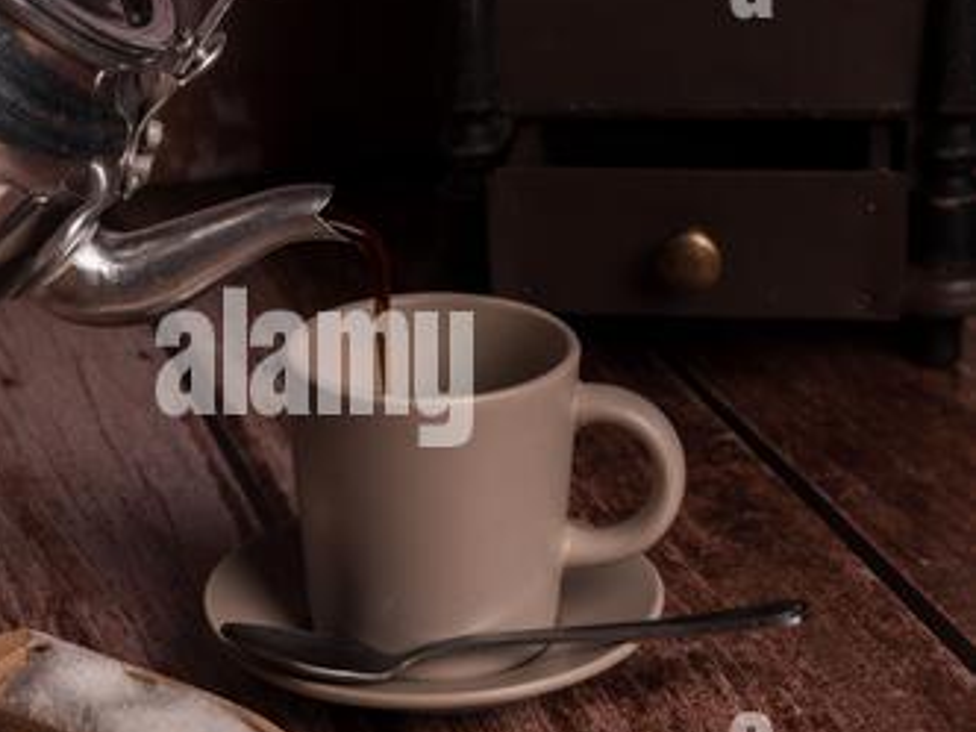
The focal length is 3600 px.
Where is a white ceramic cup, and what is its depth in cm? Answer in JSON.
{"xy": [468, 495], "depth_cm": 89.8}
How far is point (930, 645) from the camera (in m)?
0.935
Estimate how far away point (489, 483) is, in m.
0.899
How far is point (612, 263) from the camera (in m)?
1.114
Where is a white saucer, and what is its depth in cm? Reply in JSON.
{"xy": [527, 680], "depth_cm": 89.7}
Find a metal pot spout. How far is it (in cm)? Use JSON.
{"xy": [177, 257], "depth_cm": 91.8}
